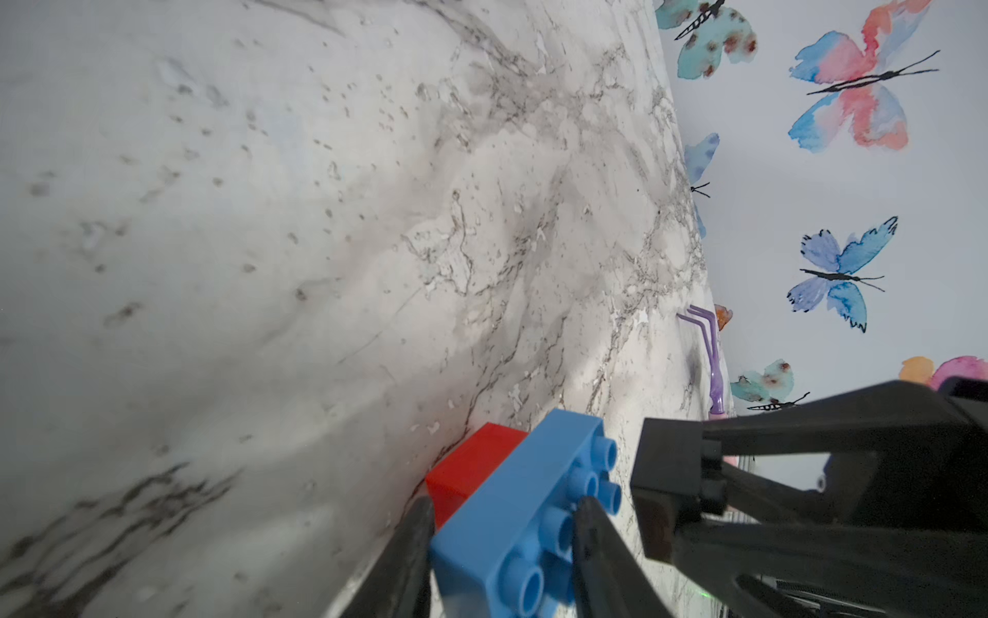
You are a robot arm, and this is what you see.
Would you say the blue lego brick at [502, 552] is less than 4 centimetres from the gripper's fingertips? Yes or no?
Yes
